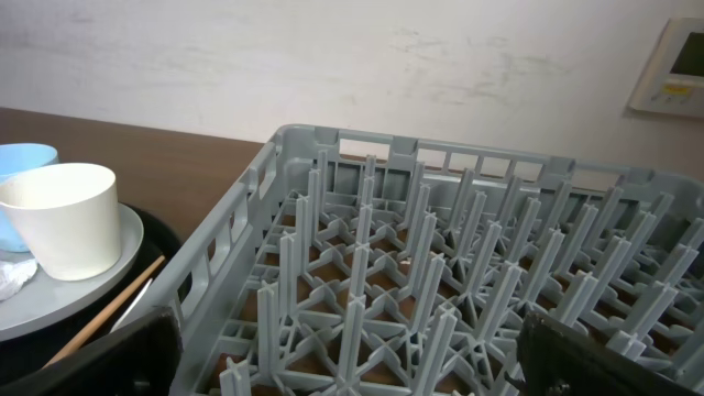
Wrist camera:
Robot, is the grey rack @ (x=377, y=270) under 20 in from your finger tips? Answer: Yes.
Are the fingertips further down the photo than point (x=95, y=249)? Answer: Yes.
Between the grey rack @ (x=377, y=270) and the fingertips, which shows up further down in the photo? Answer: The fingertips.
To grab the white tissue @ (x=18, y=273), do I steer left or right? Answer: Left.
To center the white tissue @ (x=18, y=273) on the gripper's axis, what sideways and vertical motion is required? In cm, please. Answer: Left by 29.5 cm, down by 12.1 cm.
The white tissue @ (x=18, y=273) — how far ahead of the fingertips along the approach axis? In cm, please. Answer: Approx. 18.4 cm.
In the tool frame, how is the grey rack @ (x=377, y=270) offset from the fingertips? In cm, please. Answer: Right by 2.7 cm, down by 14.0 cm, forward by 21.8 cm.
